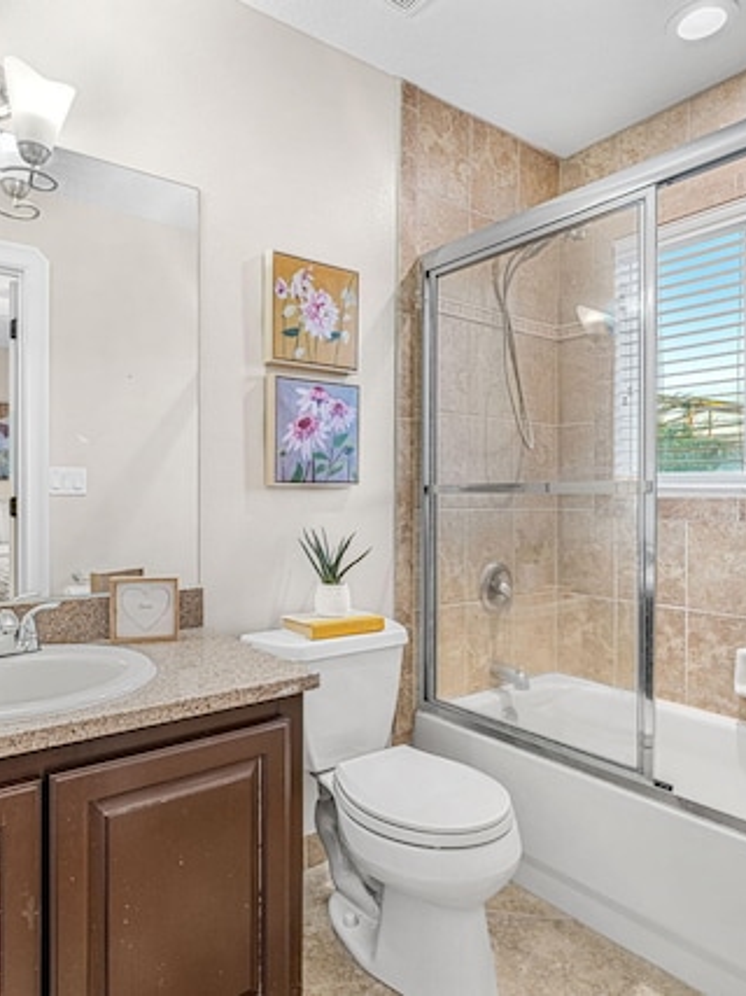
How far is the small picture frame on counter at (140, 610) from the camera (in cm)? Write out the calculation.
Edge pixels: (109, 610), (179, 610)
Physical span ≈ 17.5 cm
Apparent span = 179 - 109 = 70 px
Focal length ≈ 690 px
Distance = focal length · physical span / apparent span = 690 · 17.5 / 70 = 172.5 cm
